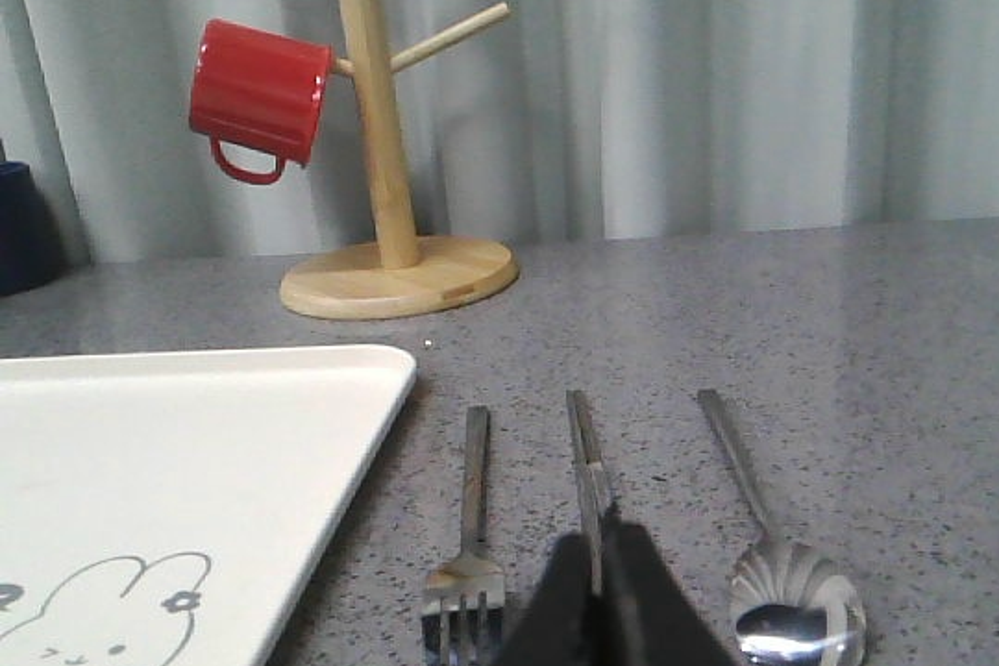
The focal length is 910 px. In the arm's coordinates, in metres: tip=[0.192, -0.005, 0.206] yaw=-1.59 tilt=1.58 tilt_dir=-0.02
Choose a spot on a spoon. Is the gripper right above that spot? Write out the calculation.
Spoon: pixel (796, 611)
Where the gripper would land: below the image
Gap right in the image ~ 0.047 m
Gap up in the image ~ 0.113 m
Image right, in the arm's axes = (cos(yaw), sin(yaw)) = (cos(-1.59), sin(-1.59)) = (-0.019, -1.000)
Image up, in the arm's axes = (-sin(yaw), cos(yaw)) = (1.000, -0.019)
Move = gap right * image right + gap up * image up = 0.047 * (-0.019, -1.000) + 0.113 * (1.000, -0.019) = (0.112, -0.049) m
Goal = tip + move = (0.192, -0.005) + (0.112, -0.049) = (0.304, -0.054) m
Length of the move = sqrt(0.112**2 + (-0.049)**2) = 0.122 m
Lined up (within 0.02 m)? 0.122 >= 0.02, so no
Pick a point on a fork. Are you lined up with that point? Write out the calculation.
Fork: pixel (467, 600)
Where the gripper would land: below the image
Gap right in the image ~ -0.043 m
Gap up in the image ~ 0.115 m
Image right, in the arm's axes = (cos(yaw), sin(yaw)) = (cos(-1.59), sin(-1.59)) = (-0.019, -1.000)
Image up, in the arm's axes = (-sin(yaw), cos(yaw)) = (1.000, -0.019)
Move = gap right * image right + gap up * image up = -0.043 * (-0.019, -1.000) + 0.115 * (1.000, -0.019) = (0.116, 0.041) m
Goal = tip + move = (0.192, -0.005) + (0.116, 0.041) = (0.308, 0.036) m
Length of the move = sqrt(0.116**2 + 0.041**2) = 0.123 m
Lined up (within 0.02 m)? 0.123 >= 0.02, so no
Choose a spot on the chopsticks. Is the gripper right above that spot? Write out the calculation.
Chopsticks: pixel (583, 452)
Where the gripper would land: below the image
Gap right in the image ~ -0.013 m
Gap up in the image ~ 0.224 m
Image right, in the arm's axes = (cos(yaw), sin(yaw)) = (cos(-1.59), sin(-1.59)) = (-0.019, -1.000)
Image up, in the arm's axes = (-sin(yaw), cos(yaw)) = (1.000, -0.019)
Move = gap right * image right + gap up * image up = -0.013 * (-0.019, -1.000) + 0.224 * (1.000, -0.019) = (0.224, 0.009) m
Goal = tip + move = (0.192, -0.005) + (0.224, 0.009) = (0.416, 0.004) m
Length of the move = sqrt(0.224**2 + 0.009**2) = 0.224 m
Lined up (within 0.02 m)? 0.224 >= 0.02, so no
